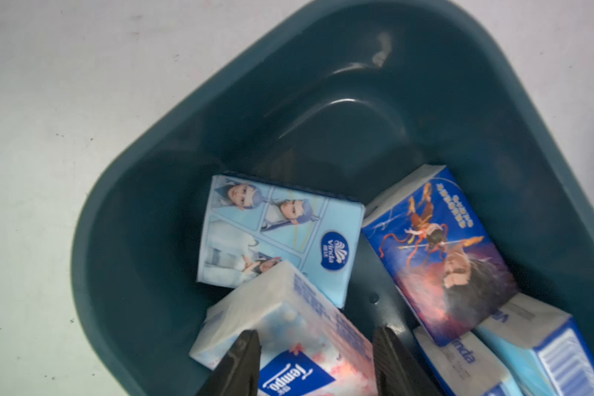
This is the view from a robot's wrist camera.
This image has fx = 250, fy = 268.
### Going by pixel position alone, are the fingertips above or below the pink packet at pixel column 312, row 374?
Above.

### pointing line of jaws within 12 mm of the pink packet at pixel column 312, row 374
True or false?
False.

